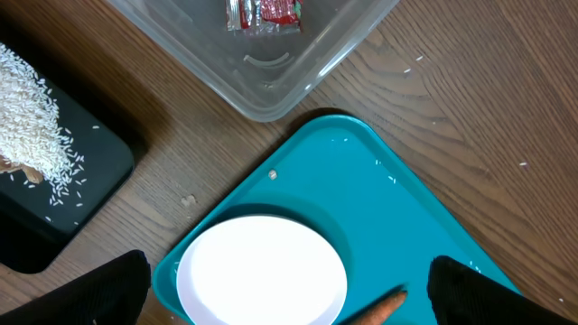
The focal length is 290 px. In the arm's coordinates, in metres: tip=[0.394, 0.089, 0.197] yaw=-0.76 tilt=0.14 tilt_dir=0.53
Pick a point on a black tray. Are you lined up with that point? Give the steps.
Black tray: at (37, 235)
Spot straight below the gripper: (280, 133)
Gap right in the picture ≈ -0.265 m
Gap up in the picture ≈ -0.115 m
Picture right, in the arm's axes = (cos(yaw), sin(yaw)) = (cos(-0.76), sin(-0.76)) = (0.725, -0.689)
Picture up, in the arm's axes = (-sin(yaw), cos(yaw)) = (0.689, 0.725)
Move = gap right * picture right + gap up * picture up = -0.265 * (0.725, -0.689) + (-0.115) * (0.689, 0.725) = (-0.271, 0.099) m
Target = tip + move = (0.394, 0.089) + (-0.271, 0.099) = (0.123, 0.188) m
Distance to move = sqrt((-0.271)^2 + 0.099^2) = 0.289 m
Lined up (within 0.02 m)? 0.289 >= 0.02, so no
